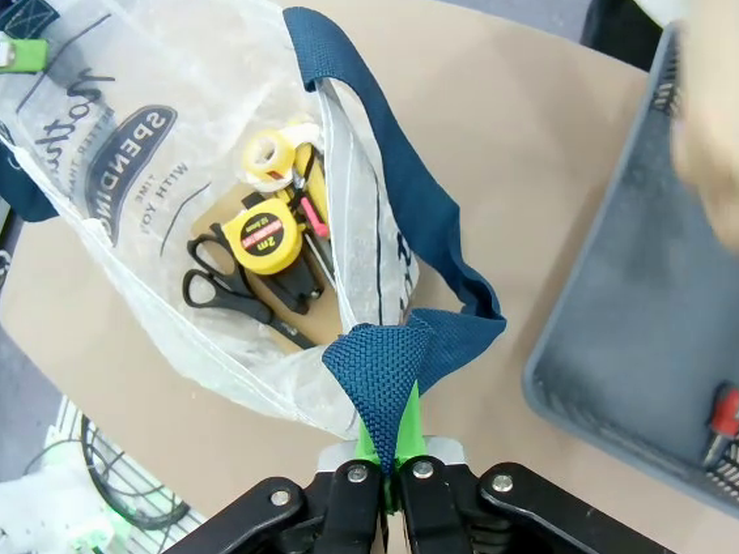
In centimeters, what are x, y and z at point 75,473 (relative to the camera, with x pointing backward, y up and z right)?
(-63.2, -32.0, -49.2)

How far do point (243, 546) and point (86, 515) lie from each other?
74.2 centimetres

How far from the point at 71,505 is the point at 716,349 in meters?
0.874

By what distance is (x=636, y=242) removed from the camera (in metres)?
0.374

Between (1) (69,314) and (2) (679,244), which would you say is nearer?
(2) (679,244)

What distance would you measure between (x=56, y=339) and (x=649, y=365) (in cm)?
68.9

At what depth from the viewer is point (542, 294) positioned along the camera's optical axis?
391mm

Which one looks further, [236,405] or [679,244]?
[236,405]

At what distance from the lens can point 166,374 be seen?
1.572ft

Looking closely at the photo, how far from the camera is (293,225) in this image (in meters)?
0.381

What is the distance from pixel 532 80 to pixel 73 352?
62.4 cm

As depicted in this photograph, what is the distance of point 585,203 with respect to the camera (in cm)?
39.3

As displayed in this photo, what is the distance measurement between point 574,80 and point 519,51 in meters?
0.064

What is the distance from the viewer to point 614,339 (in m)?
0.367

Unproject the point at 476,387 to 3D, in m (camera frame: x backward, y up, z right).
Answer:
(-0.392, -0.095, 0.092)

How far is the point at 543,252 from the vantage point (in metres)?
0.396

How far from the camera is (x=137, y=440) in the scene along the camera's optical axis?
0.478m

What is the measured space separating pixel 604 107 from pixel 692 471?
1.119 ft

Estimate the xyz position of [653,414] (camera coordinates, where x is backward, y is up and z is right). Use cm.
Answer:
(-34.5, -11.7, 24.5)

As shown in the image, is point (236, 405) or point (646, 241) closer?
point (646, 241)

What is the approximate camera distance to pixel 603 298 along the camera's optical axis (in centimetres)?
37.5

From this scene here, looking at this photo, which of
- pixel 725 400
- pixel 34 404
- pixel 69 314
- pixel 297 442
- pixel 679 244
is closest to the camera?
pixel 725 400

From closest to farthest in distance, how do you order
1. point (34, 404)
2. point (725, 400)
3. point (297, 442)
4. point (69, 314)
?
1. point (725, 400)
2. point (297, 442)
3. point (69, 314)
4. point (34, 404)
